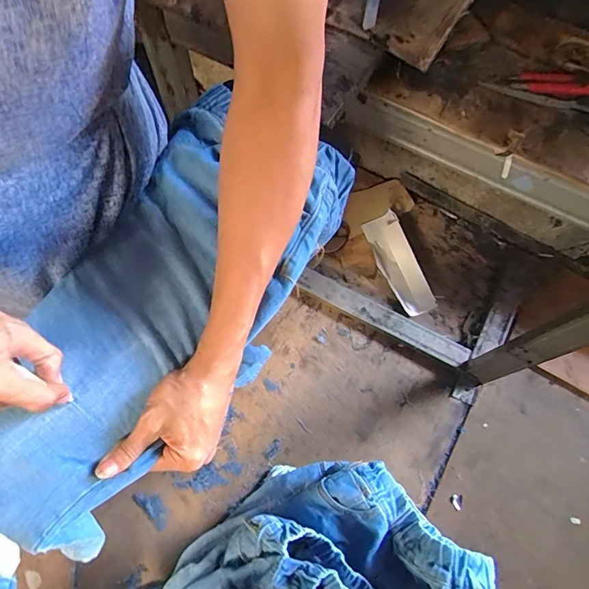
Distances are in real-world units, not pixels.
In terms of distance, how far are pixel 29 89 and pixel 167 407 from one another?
9.92 inches

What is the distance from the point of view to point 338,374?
1.212 metres

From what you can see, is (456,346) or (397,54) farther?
(456,346)

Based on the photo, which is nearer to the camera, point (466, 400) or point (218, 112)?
point (218, 112)

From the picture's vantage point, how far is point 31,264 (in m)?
0.394

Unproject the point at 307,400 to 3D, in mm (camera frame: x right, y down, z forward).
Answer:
(37, 299, 1195)

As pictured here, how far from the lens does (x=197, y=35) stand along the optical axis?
2.180ft

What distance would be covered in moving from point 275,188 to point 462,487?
1133mm

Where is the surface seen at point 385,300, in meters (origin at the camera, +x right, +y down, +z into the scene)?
(0.264, 0.017, 1.241)

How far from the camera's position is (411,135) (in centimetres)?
58.2

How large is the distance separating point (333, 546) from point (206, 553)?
0.876 ft

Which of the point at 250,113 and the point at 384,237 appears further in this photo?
the point at 384,237

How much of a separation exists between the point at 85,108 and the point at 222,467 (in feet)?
3.473

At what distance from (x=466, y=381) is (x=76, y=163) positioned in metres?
1.133

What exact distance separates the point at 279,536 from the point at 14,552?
499 millimetres

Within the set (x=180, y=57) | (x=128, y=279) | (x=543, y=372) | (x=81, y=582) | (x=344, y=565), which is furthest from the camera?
(x=543, y=372)

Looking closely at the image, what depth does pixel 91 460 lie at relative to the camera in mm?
373

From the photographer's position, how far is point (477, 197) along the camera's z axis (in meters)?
1.193

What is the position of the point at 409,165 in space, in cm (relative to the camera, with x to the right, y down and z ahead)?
(33.5, -37.7, 123.7)

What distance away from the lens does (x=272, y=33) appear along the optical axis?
27.0 cm

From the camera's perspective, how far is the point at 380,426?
46.57 inches

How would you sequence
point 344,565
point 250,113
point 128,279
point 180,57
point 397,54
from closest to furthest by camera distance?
1. point 250,113
2. point 128,279
3. point 397,54
4. point 344,565
5. point 180,57

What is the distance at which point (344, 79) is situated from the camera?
0.499 meters
